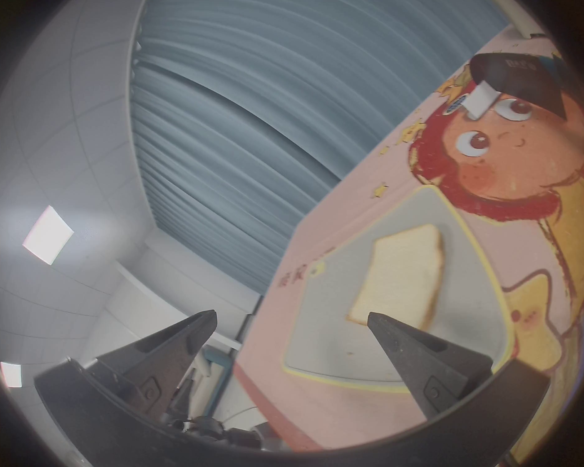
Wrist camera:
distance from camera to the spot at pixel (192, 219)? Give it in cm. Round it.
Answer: ~207 centimetres
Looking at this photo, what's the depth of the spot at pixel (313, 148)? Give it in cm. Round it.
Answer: ~87 centimetres
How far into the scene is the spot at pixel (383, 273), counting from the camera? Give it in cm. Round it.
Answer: ~14 centimetres
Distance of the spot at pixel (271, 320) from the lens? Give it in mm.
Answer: ~332 millimetres
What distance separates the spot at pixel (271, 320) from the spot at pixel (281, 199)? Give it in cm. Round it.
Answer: ~106 centimetres
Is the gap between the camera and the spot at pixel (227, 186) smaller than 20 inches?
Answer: no
